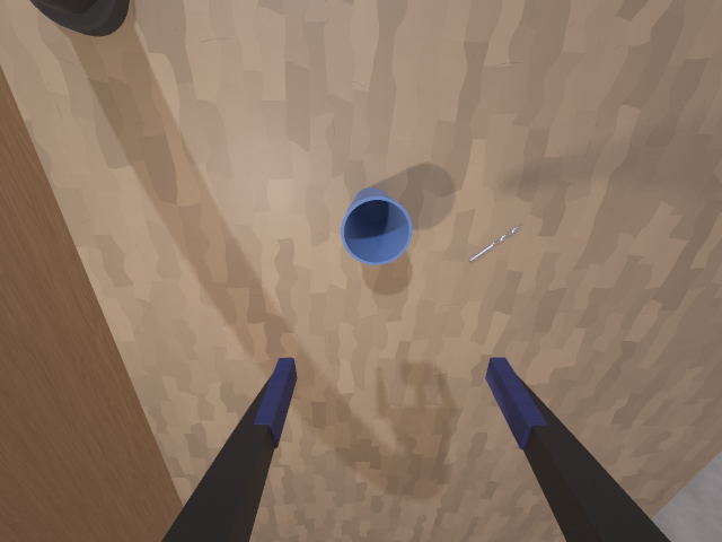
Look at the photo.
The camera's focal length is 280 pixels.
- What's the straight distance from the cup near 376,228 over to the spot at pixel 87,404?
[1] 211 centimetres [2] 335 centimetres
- 1
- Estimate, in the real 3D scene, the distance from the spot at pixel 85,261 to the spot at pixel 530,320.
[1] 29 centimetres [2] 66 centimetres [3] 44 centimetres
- 2
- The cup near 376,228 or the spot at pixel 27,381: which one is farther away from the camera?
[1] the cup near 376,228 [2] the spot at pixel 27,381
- 2
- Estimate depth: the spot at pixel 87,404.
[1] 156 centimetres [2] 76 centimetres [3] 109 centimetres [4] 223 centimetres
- 1
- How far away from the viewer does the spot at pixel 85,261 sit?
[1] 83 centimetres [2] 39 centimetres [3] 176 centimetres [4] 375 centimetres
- 2
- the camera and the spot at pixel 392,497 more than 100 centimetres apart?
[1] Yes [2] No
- 2
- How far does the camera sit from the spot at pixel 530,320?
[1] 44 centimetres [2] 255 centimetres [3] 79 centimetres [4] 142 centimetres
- 1
